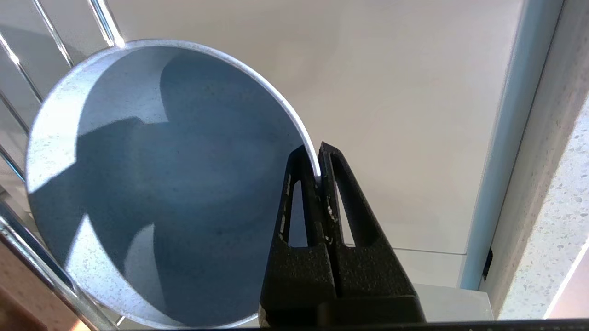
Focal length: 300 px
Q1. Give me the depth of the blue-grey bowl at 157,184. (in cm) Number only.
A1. 17.7

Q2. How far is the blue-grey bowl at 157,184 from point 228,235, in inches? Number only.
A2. 2.1

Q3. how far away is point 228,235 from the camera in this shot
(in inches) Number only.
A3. 7.1

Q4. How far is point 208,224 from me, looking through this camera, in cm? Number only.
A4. 18.2

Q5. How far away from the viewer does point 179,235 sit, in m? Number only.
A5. 0.179

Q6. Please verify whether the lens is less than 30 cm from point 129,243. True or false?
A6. true

